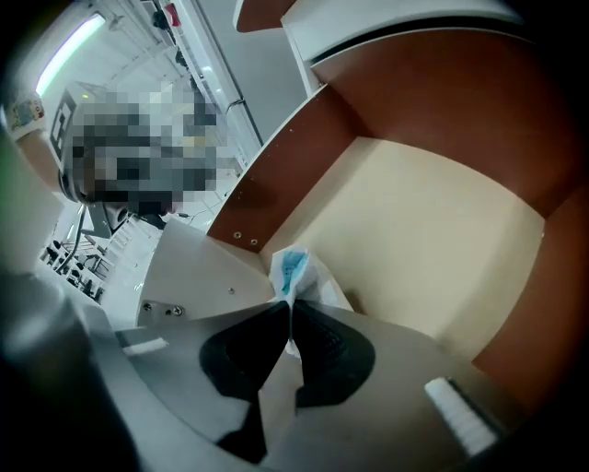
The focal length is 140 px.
### which is deeper pixel (382,222) or pixel (350,130)
Reply in plain English.
My answer is pixel (350,130).

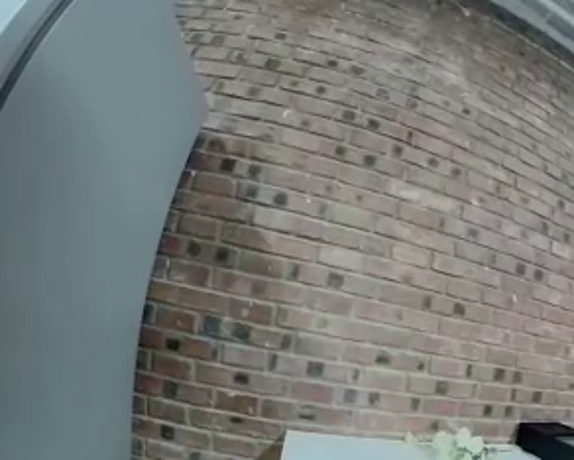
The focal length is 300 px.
### which is deeper pixel (270,83) or pixel (246,368)
Reply in plain English.
My answer is pixel (270,83).

